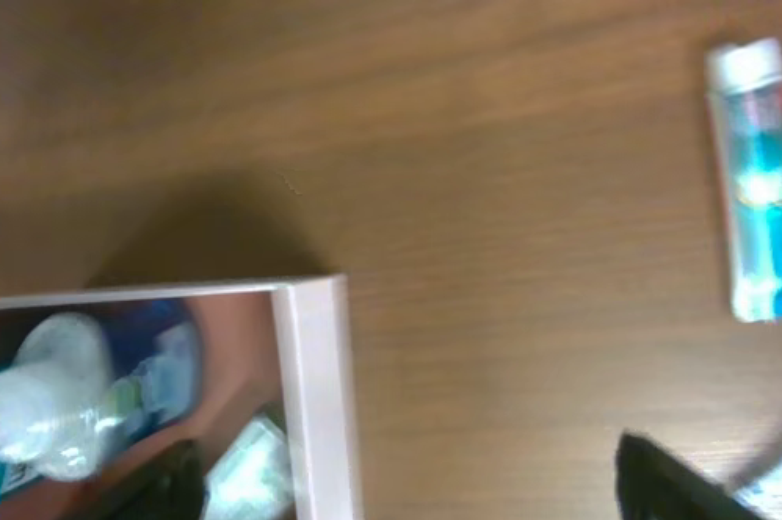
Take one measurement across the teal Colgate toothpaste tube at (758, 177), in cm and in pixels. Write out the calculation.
Real size ≈ 14.8 cm
Endpoints: (737, 47), (781, 317)
Size in pixels = √((781 - 737)² + (317 - 47)²) = 274 px
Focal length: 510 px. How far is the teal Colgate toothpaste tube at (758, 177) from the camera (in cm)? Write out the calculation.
Depth = focal length · real size / size in pixels = 510 · 14.8 / 274 = 27.5 cm
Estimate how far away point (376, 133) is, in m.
0.32
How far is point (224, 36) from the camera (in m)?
0.33
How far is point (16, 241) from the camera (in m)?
0.36
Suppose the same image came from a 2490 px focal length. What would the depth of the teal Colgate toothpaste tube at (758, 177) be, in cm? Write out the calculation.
Depth = focal length · real size / size in pixels = 2490 · 14.8 / 274 = 134.5 cm
